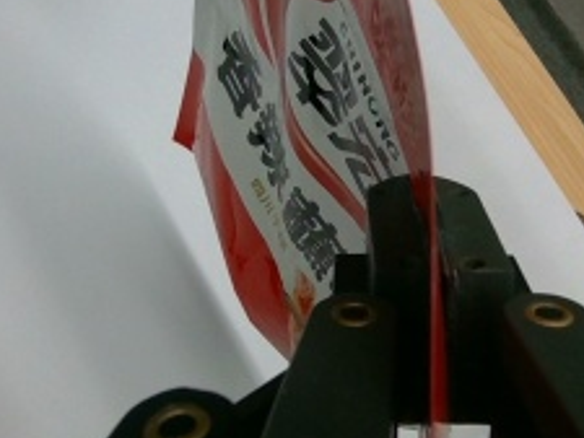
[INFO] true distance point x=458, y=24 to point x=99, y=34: 29.3 centimeters
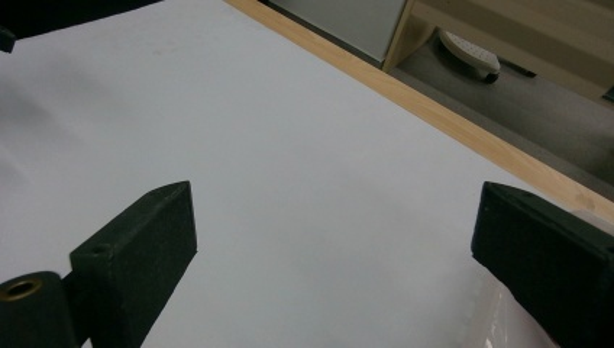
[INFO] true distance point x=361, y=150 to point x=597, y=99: 124.7 centimeters
